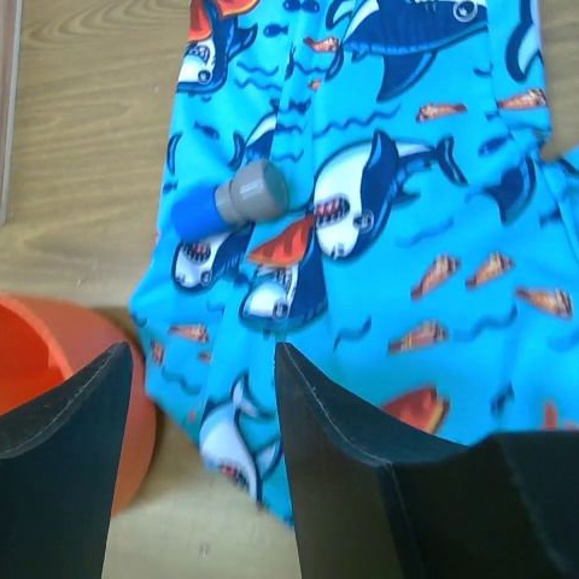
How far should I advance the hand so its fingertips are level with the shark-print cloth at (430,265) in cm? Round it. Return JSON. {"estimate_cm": 5}
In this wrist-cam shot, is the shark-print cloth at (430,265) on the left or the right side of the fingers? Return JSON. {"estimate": "right"}
